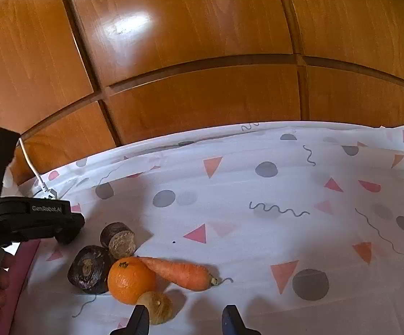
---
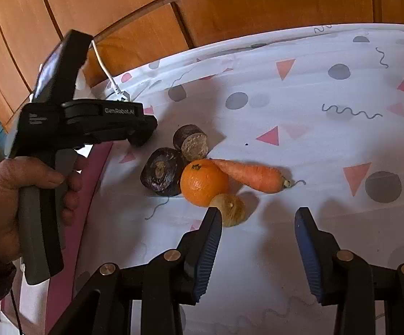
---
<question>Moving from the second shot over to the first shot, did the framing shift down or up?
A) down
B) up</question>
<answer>B)</answer>
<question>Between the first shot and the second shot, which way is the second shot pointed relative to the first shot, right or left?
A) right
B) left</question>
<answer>B)</answer>
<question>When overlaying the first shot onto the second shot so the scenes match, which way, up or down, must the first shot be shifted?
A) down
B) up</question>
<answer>B)</answer>
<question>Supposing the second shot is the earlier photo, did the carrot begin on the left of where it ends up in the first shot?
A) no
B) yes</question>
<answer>A)</answer>
